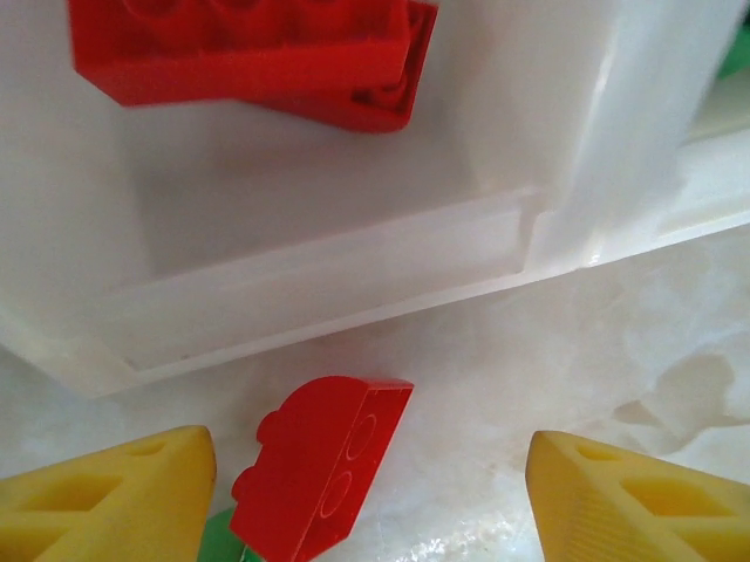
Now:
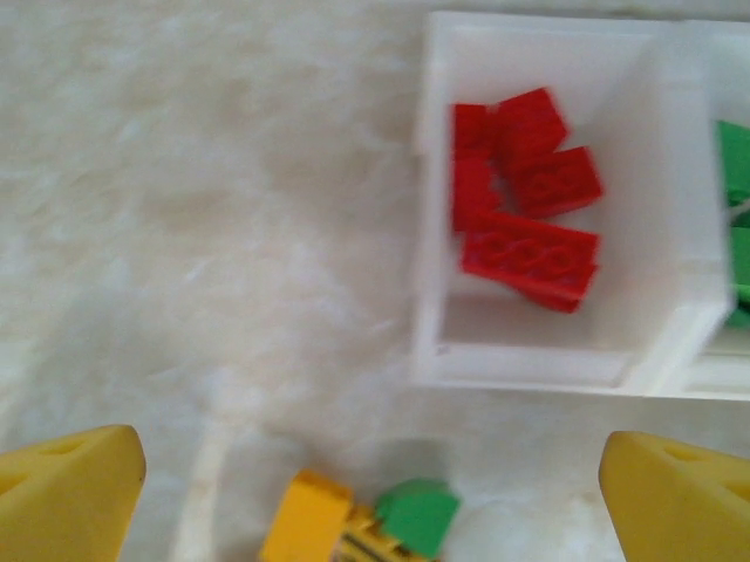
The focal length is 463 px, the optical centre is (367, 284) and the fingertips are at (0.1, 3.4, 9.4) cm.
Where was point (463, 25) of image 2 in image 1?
out of view
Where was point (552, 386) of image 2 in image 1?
[408, 305]
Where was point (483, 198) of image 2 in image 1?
out of view
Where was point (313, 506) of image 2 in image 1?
out of view
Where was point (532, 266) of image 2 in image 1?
[266, 18]
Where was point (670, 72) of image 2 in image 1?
out of view
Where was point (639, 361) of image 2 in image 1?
[547, 203]
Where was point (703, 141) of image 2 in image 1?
out of view
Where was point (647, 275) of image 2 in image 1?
out of view
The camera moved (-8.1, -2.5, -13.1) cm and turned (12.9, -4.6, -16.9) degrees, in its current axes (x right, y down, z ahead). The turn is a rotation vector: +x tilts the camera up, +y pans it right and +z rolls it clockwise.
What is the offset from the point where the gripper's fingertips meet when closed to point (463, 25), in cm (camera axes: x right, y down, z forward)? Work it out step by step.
In image 1: out of view, so can't triangulate
Depth by eye ≈ 22.3 cm
Right of the camera ≈ 4.7 cm
Down from the camera ≈ -12.7 cm
From the fingertips = (right, down, depth) − fingertips = (4.7, -12.7, 22.3) − (0.1, 3.4, 9.4) = (4.6, -16.1, 12.9) cm
Would the fingertips close on that exact spot? no
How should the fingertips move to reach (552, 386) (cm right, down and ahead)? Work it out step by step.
In image 1: (408, 305)
Lens distortion: small
Corrected for the turn = (408, 305) rotated by (-12.9, 4.6, 16.9) degrees = (424, 429)
Disparity in x = 424 − 552 = -128 px
Pixels from centre = 424 − 367 = 57 px
Depth = (focal length × move right − pixels from centre × move ahead) / disparity = (463 × (-8.1) − 57 × (-13.1)) / (-128) = (-3750.3 − (-746.7)) / (-128) = -3003.6 / (-128) = 23.5 cm
Right of the camera = (x − centre x) × depth / focal length = (552 − 367) × 23.5 / 463 = 9.4 cm
Down from the camera = (y − centre y) × depth / focal length = (386 − 284) × 23.5 / 463 = 5.2 cm
From the fingertips = (right, down, depth) − fingertips = (9.4, 5.2, 23.5) − (0.1, 3.4, 9.4) = (9.3, 1.8, 14.1) cm
Would the fingertips close on that exact spot? no
